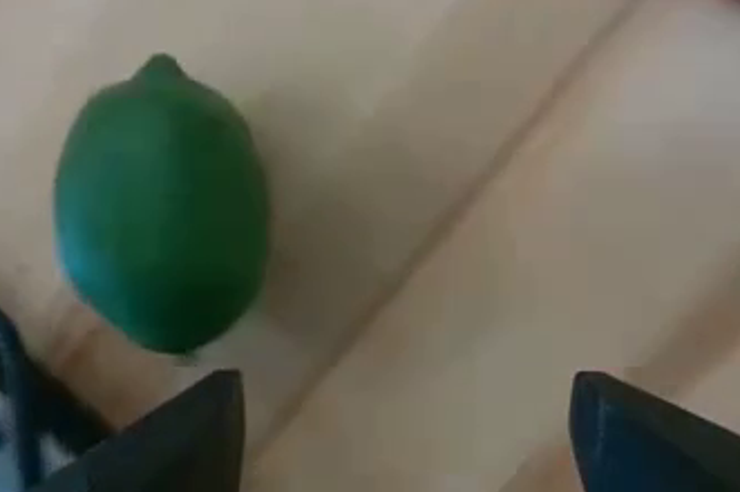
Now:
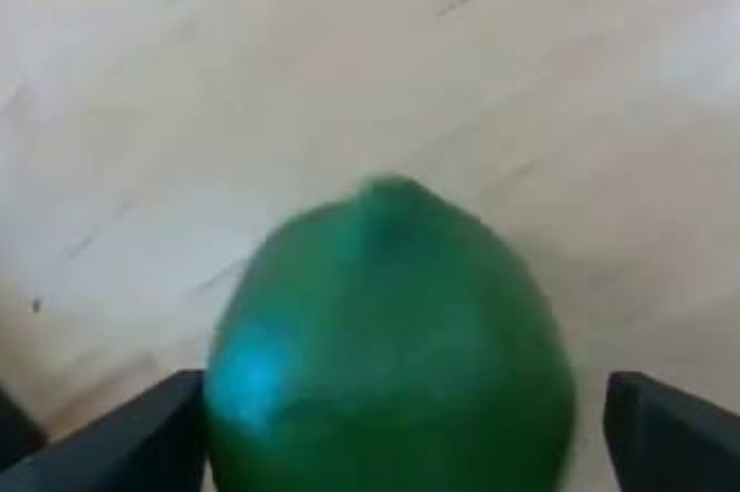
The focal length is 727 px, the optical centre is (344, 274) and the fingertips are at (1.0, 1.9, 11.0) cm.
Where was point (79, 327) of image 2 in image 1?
[49, 276]
